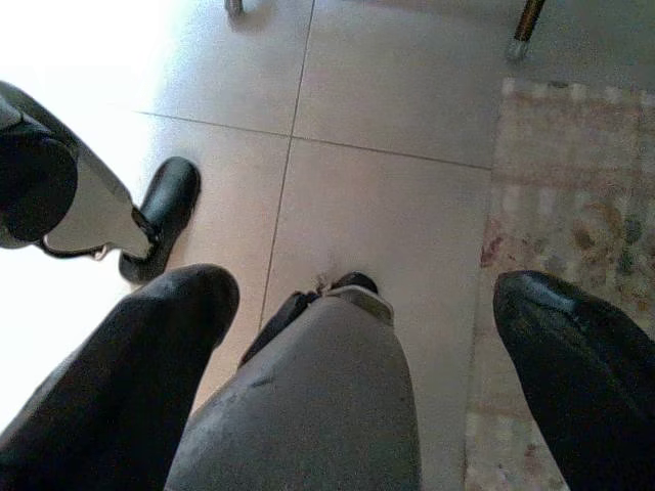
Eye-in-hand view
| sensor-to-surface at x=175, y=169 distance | 23 inches |
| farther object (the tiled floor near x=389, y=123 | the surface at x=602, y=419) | the tiled floor near x=389, y=123 |
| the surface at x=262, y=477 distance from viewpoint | 4 inches |
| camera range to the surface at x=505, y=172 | 24 inches |
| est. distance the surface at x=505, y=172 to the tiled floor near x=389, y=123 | 7 inches |
